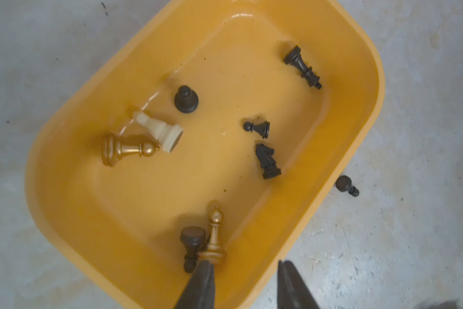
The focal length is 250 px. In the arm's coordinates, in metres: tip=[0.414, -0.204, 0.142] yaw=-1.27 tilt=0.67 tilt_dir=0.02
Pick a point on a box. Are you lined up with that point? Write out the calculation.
Box: pixel (350, 58)
Where the gripper would land, going straight down: (206, 212)
Error right in the image ≈ 0.116 m
Error up in the image ≈ 0.121 m
Image right, in the arm's axes = (cos(yaw), sin(yaw)) = (cos(-1.27), sin(-1.27)) = (0.296, -0.955)
Image up, in the arm's axes = (-sin(yaw), cos(yaw)) = (0.955, 0.296)
Move = error right · image right + error up · image up = 0.116 · (0.296, -0.955) + 0.121 · (0.955, 0.296) = (0.150, -0.075) m
Target = tip + move = (0.414, -0.204) + (0.150, -0.075) = (0.564, -0.279) m
Distance to move = √(0.150² + (-0.075)²) = 0.168 m
Lined up (within 0.02 m)? 0.168 ≥ 0.02, so no
